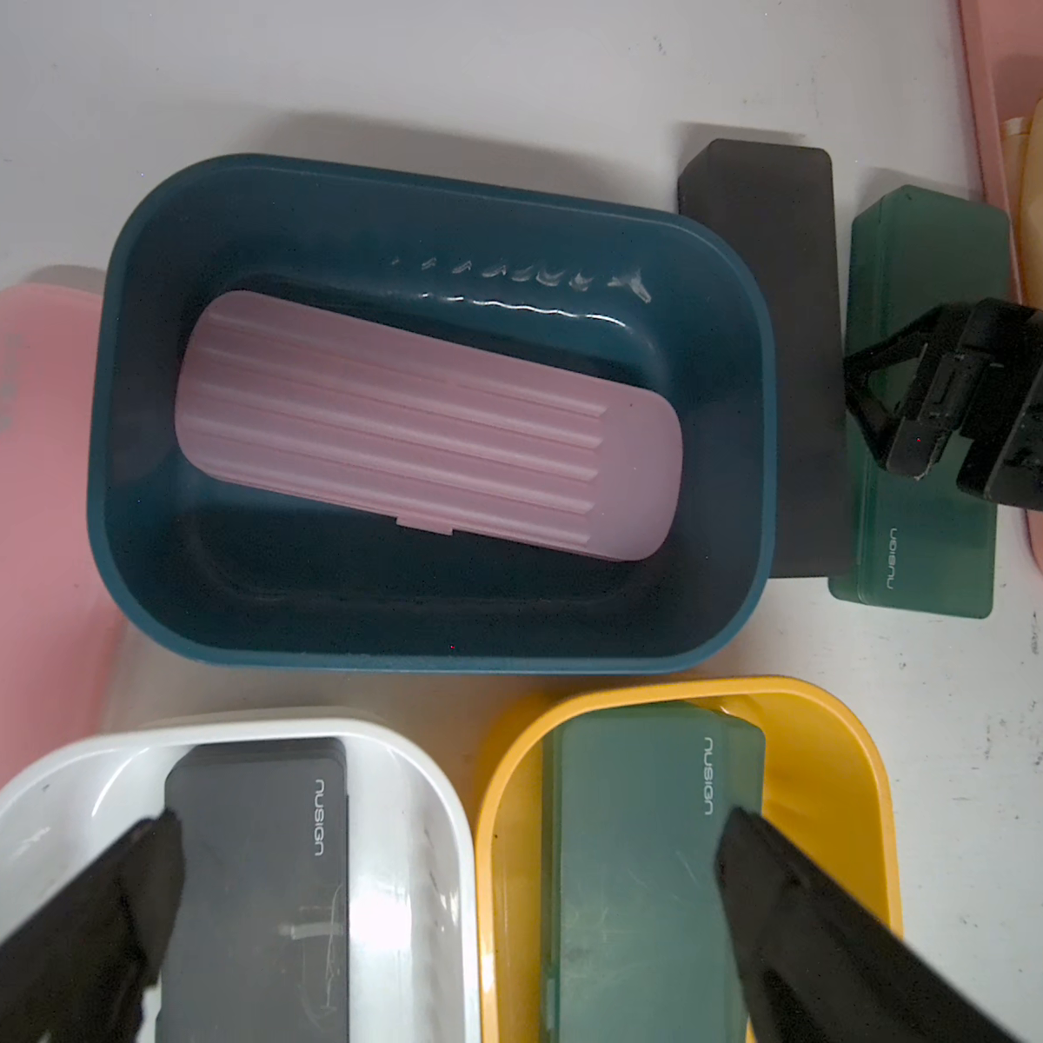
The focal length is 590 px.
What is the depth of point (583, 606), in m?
0.275
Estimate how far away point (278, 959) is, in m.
0.224
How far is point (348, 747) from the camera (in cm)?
25.4
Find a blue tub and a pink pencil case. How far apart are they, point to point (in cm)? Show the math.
Blue tub: at (255, 577), depth ≈ 25.5 cm
Pink pencil case: at (331, 407), depth ≈ 24.0 cm
Difference across the image ≈ 7.6 cm
Depth difference = 25.5 - 24.0 = 1.5 cm
Total distance = √(difference across the image² + depth difference²) = √(7.6² + 1.5²) = 7.7 cm
